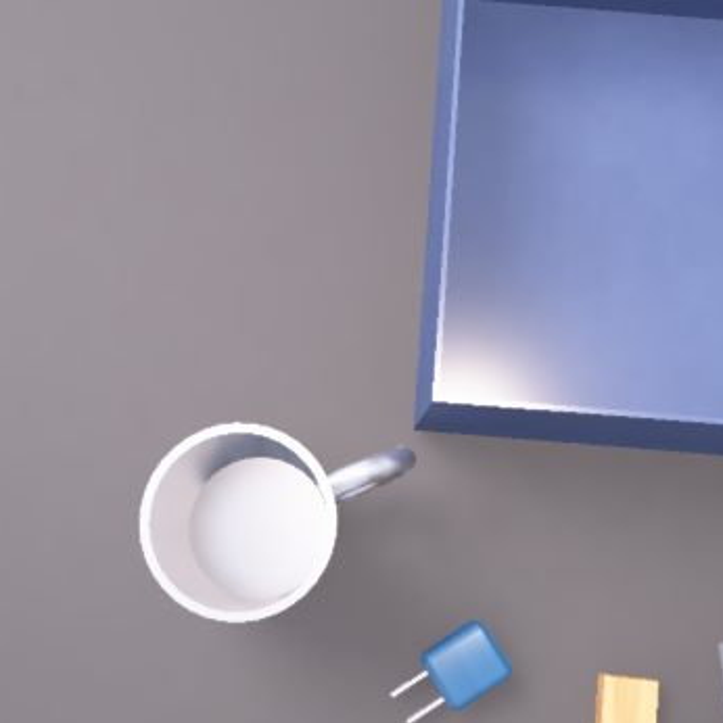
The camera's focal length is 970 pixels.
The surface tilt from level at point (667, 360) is 0 deg.
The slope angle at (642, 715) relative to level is 0 deg.
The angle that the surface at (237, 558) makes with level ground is 0 deg.
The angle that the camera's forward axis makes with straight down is 11 deg.
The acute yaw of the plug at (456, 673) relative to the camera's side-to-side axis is 32 deg.
